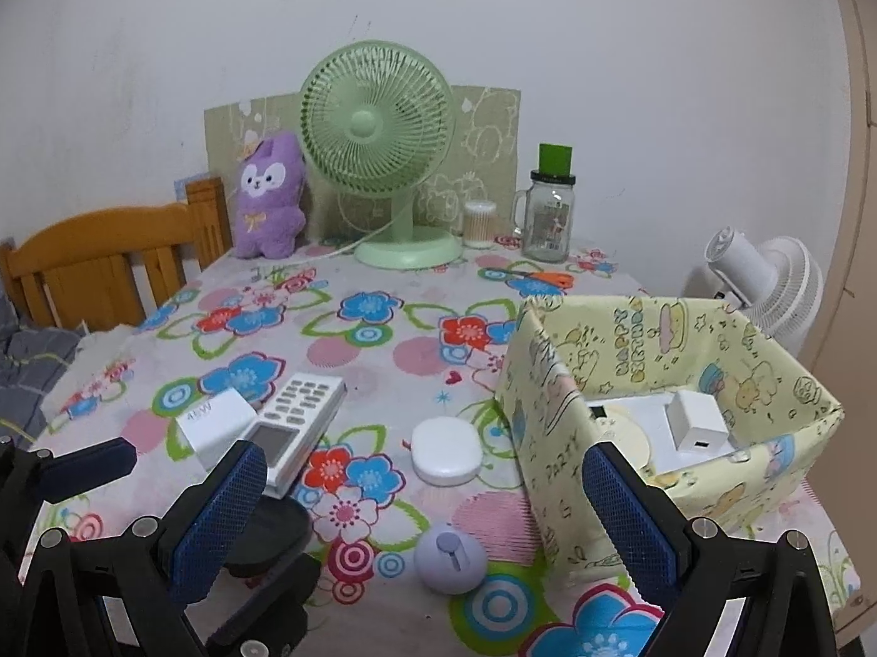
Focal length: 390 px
To bring the yellow cartoon-print box seen at (574,348) to the horizontal middle of the image, push it to the left.
Seen from the camera, the offset of the yellow cartoon-print box seen at (574,348) from the round compact seen at (445,444) is 0.090 m to the right, 0.061 m up and 0.009 m forward.
